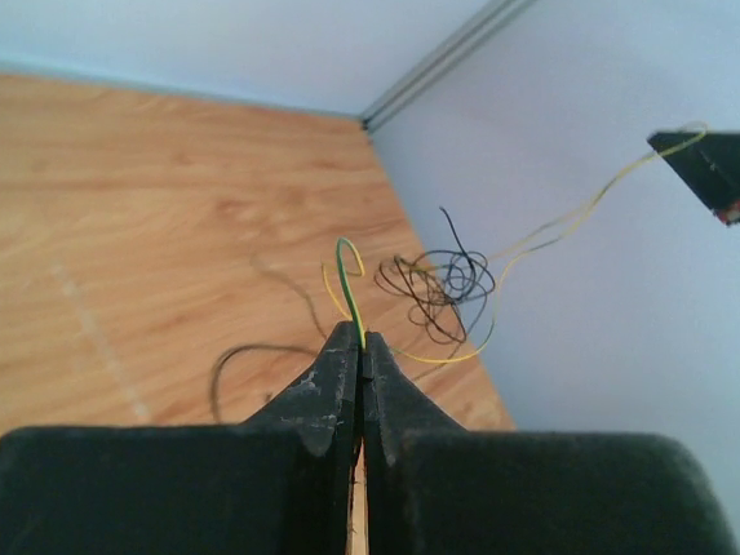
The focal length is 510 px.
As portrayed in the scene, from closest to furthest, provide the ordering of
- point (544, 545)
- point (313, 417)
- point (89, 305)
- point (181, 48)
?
point (544, 545)
point (313, 417)
point (89, 305)
point (181, 48)

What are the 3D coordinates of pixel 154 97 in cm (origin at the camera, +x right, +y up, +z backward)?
(-24.2, 20.2, -55.6)

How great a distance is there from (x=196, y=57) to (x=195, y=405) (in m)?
0.399

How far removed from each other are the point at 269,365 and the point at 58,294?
20.3 centimetres

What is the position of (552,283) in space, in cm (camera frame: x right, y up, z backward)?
(29.3, -0.9, -81.7)

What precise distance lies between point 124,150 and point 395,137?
0.539 meters

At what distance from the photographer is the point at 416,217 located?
0.933 meters

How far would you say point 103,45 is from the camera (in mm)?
500

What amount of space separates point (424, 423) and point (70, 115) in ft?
1.701

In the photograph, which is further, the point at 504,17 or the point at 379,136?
the point at 379,136

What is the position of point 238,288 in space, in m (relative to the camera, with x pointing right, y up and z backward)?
(-0.138, -0.011, -0.527)

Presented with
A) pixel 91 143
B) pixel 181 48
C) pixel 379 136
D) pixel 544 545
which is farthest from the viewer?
pixel 379 136

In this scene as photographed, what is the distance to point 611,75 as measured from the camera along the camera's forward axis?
2.367 ft

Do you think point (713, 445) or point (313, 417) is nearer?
point (313, 417)

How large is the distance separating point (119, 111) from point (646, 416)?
2.700 feet

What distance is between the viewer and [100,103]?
1.635 ft

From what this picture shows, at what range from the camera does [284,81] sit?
0.714 metres

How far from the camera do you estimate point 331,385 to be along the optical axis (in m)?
0.098

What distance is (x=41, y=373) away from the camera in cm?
35.9

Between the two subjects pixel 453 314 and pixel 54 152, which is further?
pixel 453 314

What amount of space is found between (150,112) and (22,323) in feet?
0.919

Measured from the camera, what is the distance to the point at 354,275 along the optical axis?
2.245 ft

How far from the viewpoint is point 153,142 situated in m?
0.527
